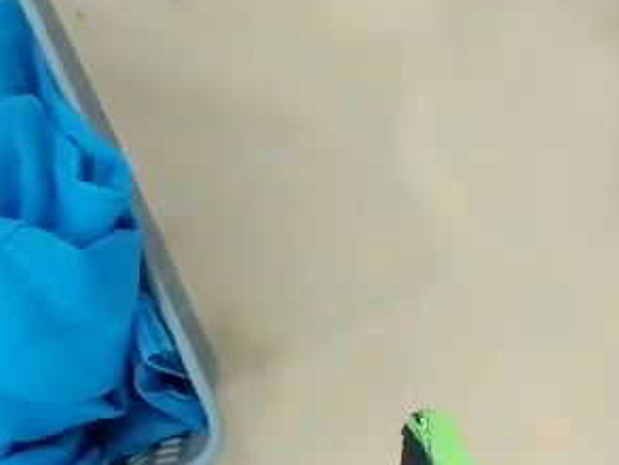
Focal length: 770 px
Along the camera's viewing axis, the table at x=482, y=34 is 17.3 inches out.
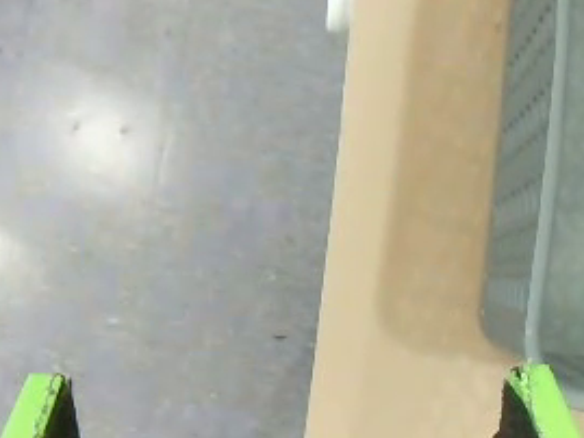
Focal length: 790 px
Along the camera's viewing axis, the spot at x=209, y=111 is 49.8 inches out.
